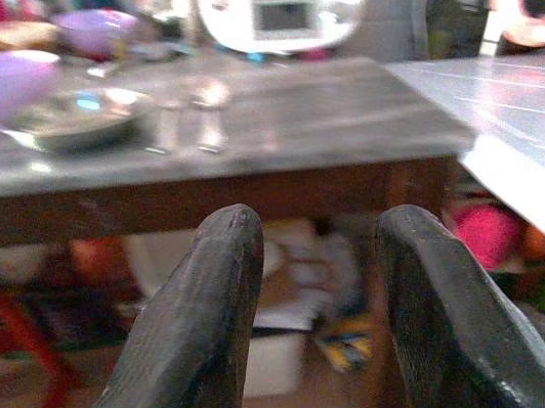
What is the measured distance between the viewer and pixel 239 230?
0.08 meters

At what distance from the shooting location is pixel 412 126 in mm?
415

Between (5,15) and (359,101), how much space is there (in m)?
0.74

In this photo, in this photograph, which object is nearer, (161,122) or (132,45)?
(161,122)

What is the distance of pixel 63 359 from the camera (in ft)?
2.98

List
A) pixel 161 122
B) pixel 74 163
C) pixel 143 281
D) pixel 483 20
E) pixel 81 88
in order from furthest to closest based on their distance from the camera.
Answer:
pixel 143 281
pixel 483 20
pixel 81 88
pixel 161 122
pixel 74 163

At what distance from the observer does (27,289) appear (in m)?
0.96

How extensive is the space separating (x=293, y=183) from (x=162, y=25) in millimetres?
590

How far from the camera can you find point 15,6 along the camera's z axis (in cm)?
85.9

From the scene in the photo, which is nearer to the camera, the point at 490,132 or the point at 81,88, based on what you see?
the point at 490,132

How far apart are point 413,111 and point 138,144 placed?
0.29 meters

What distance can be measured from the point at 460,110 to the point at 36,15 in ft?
2.83

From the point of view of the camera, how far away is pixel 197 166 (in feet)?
1.22

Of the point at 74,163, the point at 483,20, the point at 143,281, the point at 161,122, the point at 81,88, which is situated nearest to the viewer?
the point at 74,163

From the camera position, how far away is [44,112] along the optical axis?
0.45 meters

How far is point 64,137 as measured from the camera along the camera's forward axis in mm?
383

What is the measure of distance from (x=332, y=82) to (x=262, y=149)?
0.804ft

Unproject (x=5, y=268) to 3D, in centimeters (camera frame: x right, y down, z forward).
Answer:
(-59.1, 14.3, 93.6)

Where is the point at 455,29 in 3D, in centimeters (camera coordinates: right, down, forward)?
(36.4, -34.9, 80.3)

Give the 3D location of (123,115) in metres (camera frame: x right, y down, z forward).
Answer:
(-0.160, -0.096, 0.447)

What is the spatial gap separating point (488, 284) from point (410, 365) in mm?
23

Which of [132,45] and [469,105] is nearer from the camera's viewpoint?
[469,105]

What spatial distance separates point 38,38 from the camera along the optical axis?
0.72 metres
